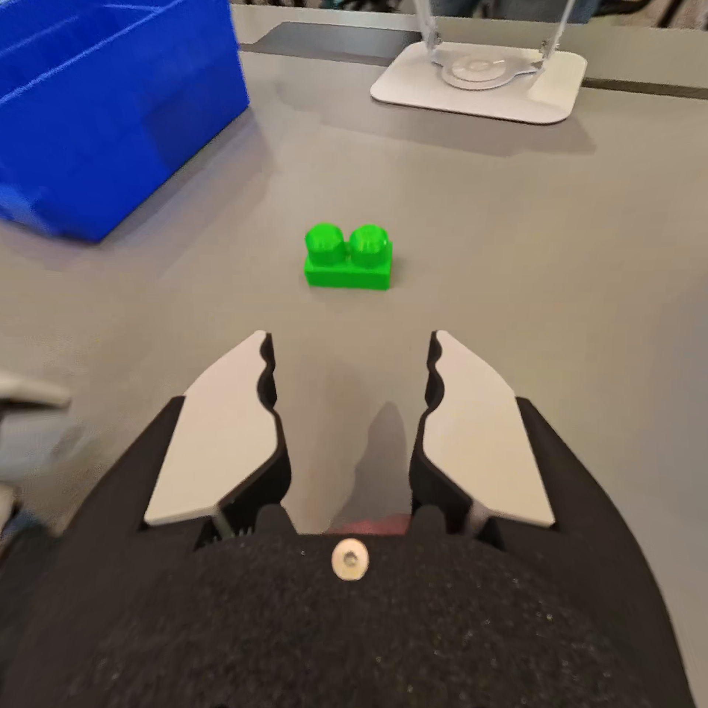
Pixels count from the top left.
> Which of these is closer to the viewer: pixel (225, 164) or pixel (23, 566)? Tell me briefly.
Pixel (23, 566), it seems.
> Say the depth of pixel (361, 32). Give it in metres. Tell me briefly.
Approximately 0.463 m.
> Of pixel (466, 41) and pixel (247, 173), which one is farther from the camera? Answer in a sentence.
Pixel (466, 41) is deeper.
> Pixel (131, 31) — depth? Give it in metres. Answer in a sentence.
It's about 0.238 m away.
